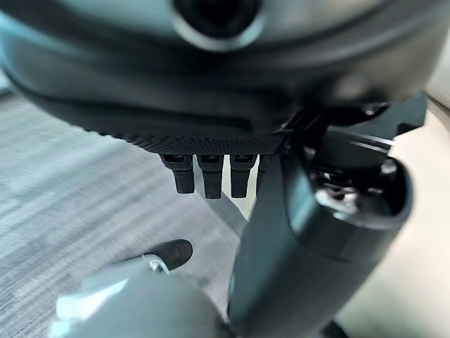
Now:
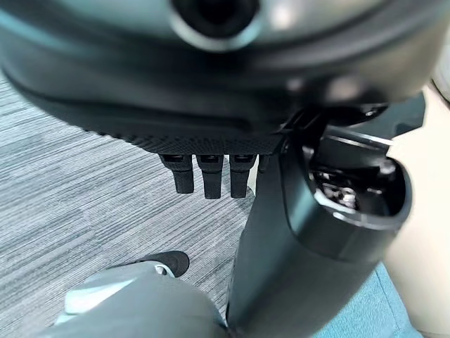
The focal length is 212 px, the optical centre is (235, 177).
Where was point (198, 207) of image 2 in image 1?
hidden
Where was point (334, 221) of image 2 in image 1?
on the gripper
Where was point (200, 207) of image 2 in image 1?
hidden
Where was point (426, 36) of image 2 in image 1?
on the gripper
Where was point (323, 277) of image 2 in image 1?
on the gripper
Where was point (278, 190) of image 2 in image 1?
on the gripper
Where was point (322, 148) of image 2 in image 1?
on the gripper
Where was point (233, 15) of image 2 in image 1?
on the gripper
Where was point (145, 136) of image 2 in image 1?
on the gripper
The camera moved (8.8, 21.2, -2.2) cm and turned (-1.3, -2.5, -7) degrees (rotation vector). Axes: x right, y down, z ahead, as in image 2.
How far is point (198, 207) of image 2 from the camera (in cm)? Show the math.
In image 1: hidden, so can't triangulate
Depth by eye: about 60.0 cm
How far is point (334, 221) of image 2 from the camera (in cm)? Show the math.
In image 1: it moves with the camera, so can't triangulate
Depth by eye: about 5.4 cm
